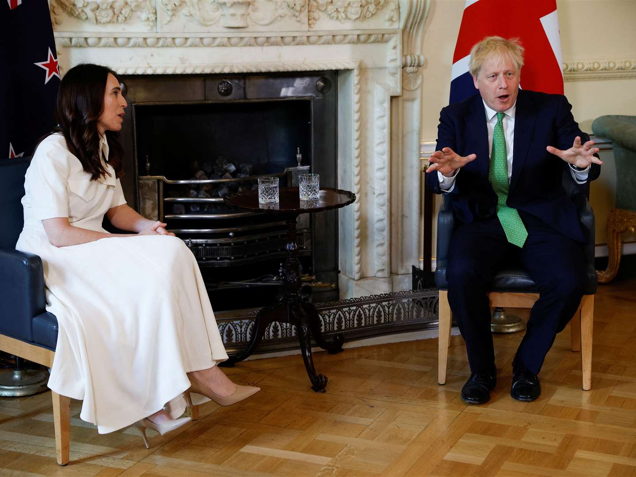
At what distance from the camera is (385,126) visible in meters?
3.67

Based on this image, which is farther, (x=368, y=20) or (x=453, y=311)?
(x=368, y=20)

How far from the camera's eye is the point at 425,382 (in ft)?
9.45

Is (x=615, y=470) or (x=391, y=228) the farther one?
(x=391, y=228)

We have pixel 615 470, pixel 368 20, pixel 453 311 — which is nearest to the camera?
pixel 615 470

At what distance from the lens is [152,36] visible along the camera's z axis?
330cm

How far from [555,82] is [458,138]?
2.77 ft

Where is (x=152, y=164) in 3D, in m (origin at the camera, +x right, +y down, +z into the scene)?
(-0.80, -0.36, 3.76)

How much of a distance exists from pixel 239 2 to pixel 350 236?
122cm

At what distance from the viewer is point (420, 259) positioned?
12.9 ft

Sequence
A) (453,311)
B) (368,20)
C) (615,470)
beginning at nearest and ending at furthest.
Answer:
1. (615,470)
2. (453,311)
3. (368,20)

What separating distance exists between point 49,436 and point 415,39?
2343mm

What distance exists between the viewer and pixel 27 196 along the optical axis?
2494 mm

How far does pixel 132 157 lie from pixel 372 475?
1.95 metres

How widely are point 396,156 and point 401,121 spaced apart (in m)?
0.17

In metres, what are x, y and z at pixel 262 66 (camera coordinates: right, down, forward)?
(-0.25, -0.77, 3.47)

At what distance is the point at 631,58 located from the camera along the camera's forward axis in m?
4.09

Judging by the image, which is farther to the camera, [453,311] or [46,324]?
[453,311]

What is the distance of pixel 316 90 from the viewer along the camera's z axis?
370 cm

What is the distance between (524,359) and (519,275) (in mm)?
297

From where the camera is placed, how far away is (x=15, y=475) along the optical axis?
7.33ft

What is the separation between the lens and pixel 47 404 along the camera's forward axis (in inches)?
108

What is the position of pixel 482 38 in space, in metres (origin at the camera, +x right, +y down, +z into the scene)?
(0.71, -0.86, 3.35)
